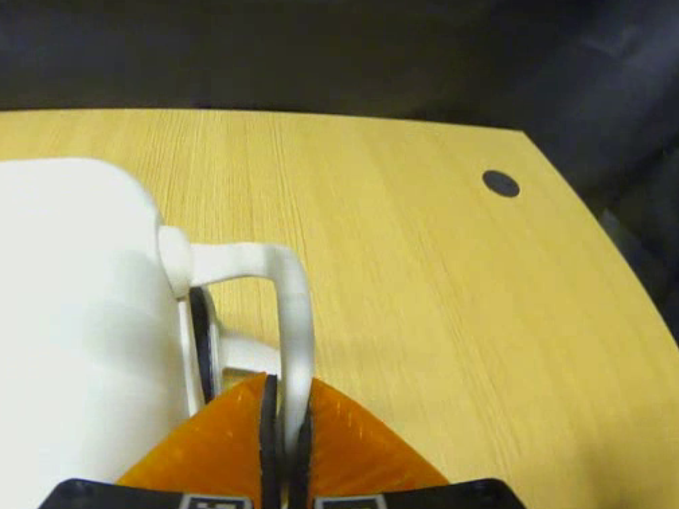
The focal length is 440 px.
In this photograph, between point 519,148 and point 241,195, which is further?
point 519,148

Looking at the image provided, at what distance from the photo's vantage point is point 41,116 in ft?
1.377

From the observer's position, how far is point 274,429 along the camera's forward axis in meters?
0.113

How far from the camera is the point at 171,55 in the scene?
0.394m

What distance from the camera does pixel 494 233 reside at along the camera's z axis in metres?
0.493

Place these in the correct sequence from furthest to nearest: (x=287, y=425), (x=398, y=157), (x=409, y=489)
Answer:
(x=398, y=157), (x=287, y=425), (x=409, y=489)

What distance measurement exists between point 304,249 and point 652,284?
0.703 metres

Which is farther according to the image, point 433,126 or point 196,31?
point 433,126

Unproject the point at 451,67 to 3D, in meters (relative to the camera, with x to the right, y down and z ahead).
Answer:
(0.152, -0.270, 0.492)

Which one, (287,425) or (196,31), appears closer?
(287,425)

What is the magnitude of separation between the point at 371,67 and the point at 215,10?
0.207 meters

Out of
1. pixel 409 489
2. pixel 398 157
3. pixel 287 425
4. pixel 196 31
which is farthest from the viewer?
pixel 398 157

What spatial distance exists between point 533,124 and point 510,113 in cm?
5.6

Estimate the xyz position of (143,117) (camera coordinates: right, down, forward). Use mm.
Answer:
(-245, -191, 466)

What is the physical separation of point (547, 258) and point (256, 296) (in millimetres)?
356

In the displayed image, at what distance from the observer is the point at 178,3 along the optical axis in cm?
33.9

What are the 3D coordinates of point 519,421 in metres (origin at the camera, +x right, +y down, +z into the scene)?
(0.169, 0.180, 0.345)

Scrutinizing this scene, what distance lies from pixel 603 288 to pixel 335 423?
0.502 metres

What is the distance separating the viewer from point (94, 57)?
36.4 cm

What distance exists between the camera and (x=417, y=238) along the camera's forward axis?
18.03 inches

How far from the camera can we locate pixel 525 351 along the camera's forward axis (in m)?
0.397

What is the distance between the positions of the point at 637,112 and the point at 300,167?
0.597 m

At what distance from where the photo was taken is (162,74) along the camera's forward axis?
41.1 cm
